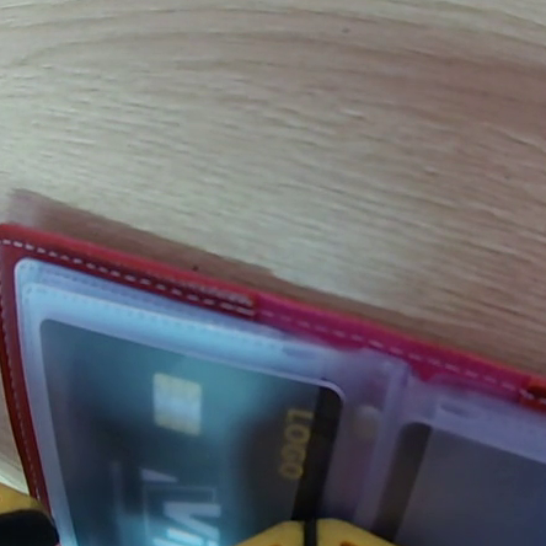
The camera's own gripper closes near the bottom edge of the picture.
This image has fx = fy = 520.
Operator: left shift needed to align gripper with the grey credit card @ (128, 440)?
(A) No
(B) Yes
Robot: (B) Yes
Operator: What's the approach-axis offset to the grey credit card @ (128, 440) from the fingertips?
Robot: 0.9 cm
